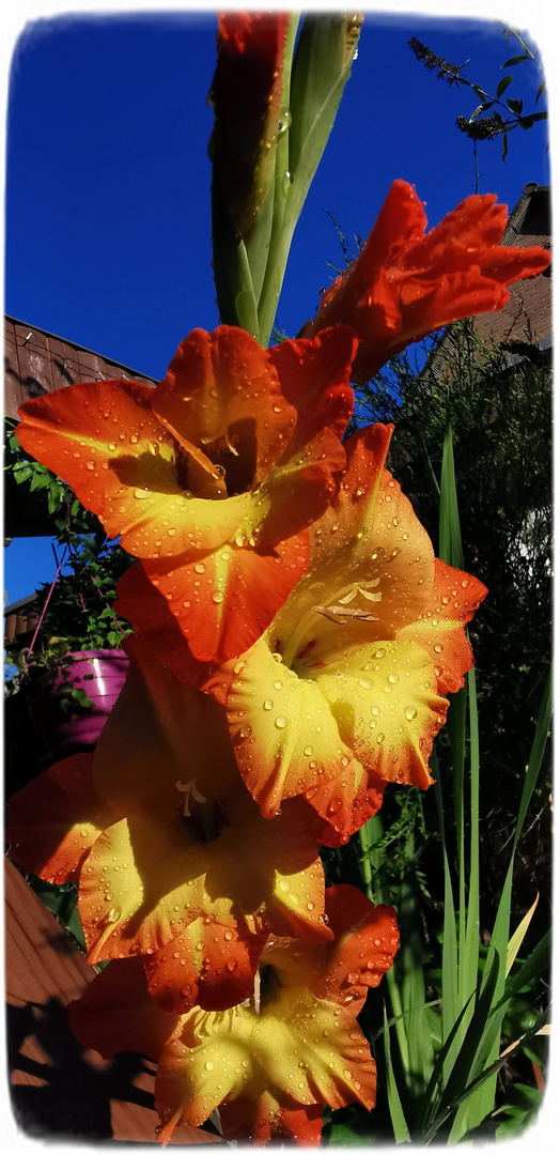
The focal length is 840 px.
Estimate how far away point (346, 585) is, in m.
0.26
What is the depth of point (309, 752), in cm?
22.3
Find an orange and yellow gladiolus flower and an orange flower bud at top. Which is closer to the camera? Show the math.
Orange and yellow gladiolus flower: pixel (351, 658), depth ≈ 25.9 cm
Orange flower bud at top: pixel (424, 275), depth ≈ 23.5 cm
Depths: 23.5 < 25.9
Answer: orange flower bud at top
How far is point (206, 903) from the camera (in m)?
0.23
